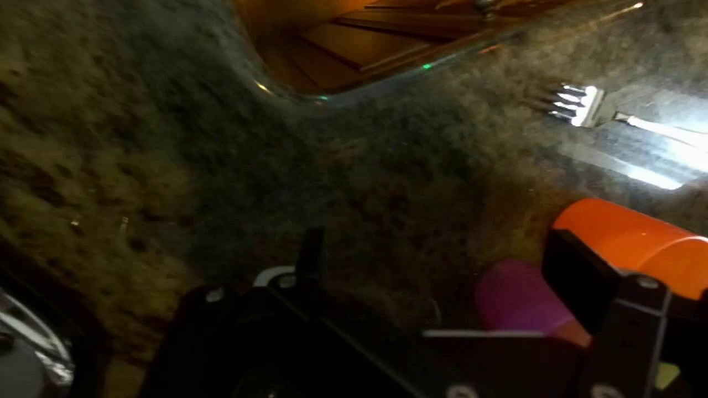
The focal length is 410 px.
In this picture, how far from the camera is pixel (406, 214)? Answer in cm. 29.1
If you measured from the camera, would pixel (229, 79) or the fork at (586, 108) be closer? pixel (229, 79)
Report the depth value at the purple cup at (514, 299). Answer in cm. 28.8
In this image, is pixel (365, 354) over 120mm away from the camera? No
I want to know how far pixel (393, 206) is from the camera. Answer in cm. 28.6
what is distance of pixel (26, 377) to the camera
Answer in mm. 234
